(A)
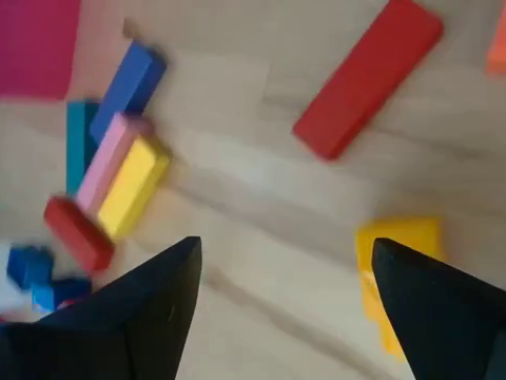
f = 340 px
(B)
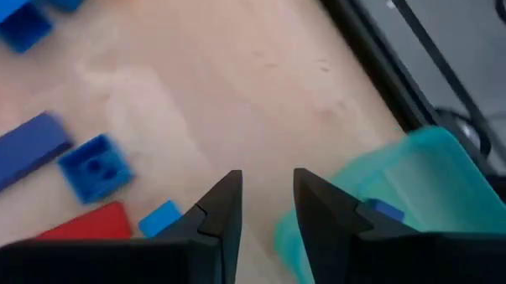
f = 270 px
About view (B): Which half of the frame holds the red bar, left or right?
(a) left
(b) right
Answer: a
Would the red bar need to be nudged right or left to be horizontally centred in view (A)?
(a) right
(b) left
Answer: b
